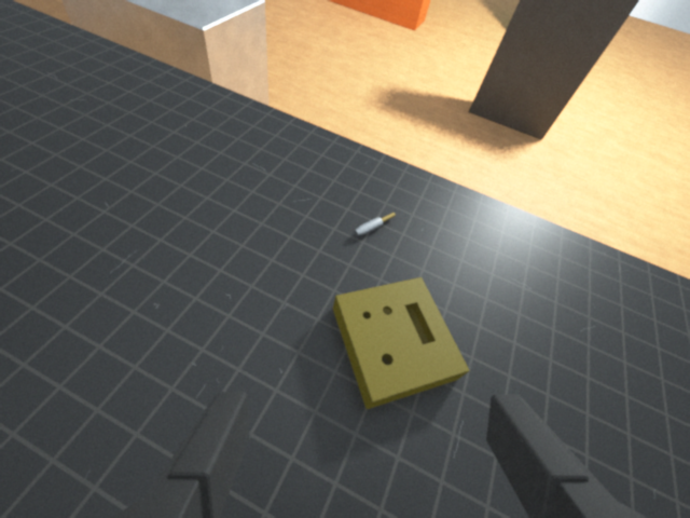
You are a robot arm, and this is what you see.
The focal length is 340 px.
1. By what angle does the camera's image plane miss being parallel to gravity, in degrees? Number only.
53
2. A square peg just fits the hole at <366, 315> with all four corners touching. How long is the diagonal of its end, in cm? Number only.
0.6
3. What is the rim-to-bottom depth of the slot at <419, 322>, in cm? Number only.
1.0
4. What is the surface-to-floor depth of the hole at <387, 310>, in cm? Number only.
0.3
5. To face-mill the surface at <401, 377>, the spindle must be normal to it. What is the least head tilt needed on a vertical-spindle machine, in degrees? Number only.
0
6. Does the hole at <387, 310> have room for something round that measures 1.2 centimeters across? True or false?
False
